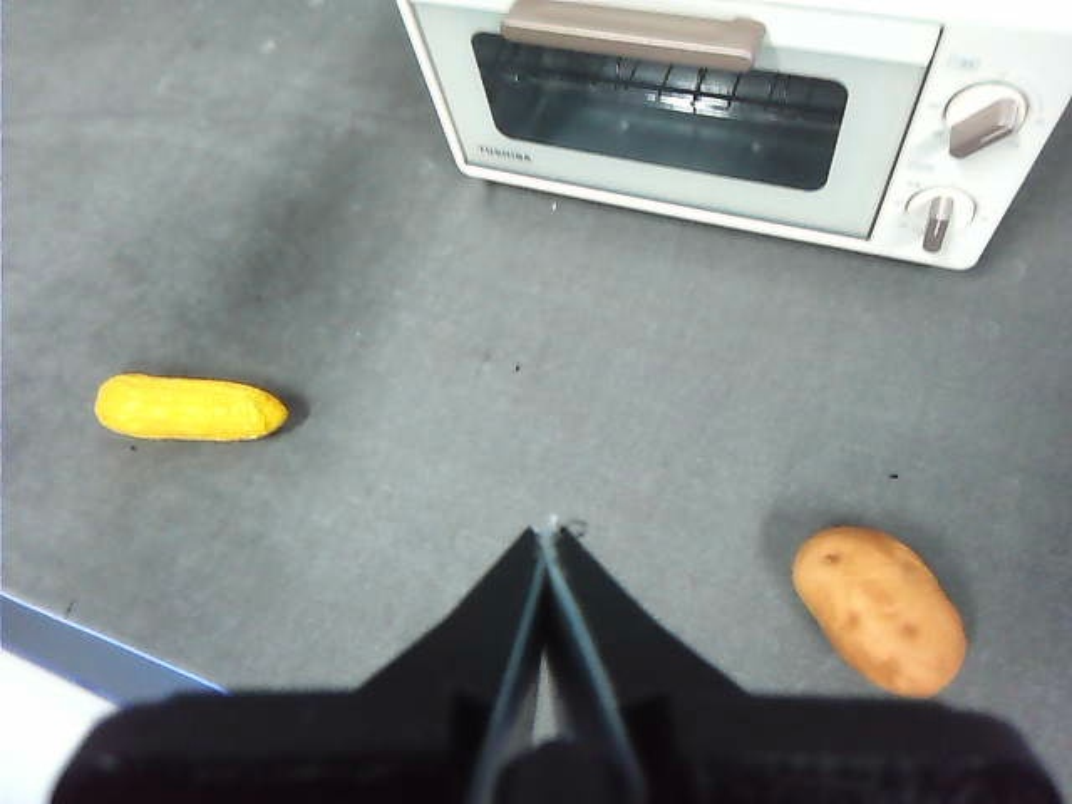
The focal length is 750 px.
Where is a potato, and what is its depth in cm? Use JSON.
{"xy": [878, 607], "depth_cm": 37.4}
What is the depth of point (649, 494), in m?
0.472
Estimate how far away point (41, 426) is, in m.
0.559
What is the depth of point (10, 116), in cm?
71.4
